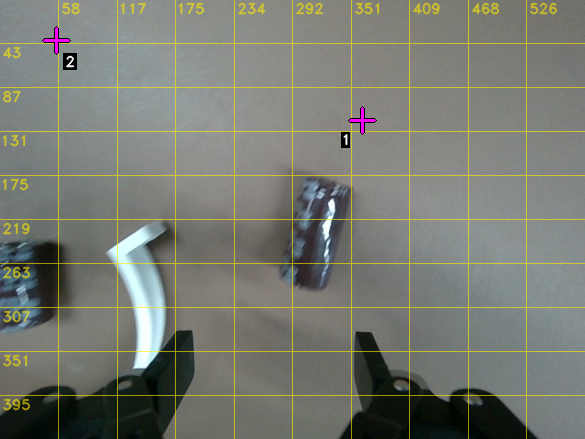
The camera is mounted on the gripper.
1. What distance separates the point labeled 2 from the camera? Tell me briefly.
Estimated at 0.197 meters.
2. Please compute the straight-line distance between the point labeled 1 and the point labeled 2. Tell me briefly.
Around 0.180 meters.
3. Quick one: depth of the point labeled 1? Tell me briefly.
Looks like 0.214 meters.
